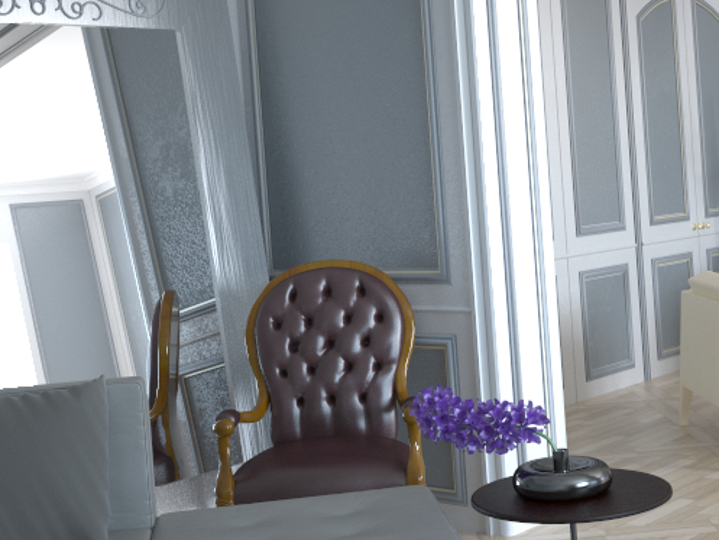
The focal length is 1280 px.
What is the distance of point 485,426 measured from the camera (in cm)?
266

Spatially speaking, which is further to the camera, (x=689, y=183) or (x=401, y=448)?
(x=689, y=183)

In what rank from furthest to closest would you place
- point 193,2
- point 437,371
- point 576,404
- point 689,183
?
point 689,183
point 576,404
point 193,2
point 437,371

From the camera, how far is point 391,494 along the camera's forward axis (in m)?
2.86

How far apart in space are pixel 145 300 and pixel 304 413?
1.93 feet

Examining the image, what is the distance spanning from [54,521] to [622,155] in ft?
13.4

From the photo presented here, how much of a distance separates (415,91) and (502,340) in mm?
786

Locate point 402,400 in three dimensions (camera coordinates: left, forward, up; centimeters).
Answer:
(-13, 371, -37)

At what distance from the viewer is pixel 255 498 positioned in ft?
11.2

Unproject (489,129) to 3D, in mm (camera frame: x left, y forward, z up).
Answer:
(-379, 3710, 409)

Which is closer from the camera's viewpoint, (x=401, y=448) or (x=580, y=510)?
(x=580, y=510)

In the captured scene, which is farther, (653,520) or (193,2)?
(193,2)

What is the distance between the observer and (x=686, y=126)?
6.49 meters

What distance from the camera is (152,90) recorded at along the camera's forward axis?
4002 mm

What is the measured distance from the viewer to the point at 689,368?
194 inches

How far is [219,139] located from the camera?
4.15 metres

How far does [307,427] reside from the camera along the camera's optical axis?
12.4ft

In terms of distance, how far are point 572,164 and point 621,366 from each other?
3.30 feet

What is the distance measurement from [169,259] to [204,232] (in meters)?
0.16

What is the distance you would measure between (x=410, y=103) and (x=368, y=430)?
98 centimetres

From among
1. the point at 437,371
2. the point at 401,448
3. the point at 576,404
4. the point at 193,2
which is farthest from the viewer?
the point at 576,404

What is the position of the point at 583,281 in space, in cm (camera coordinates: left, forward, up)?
(-102, 579, -5)

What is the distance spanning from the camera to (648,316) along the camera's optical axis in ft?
20.4
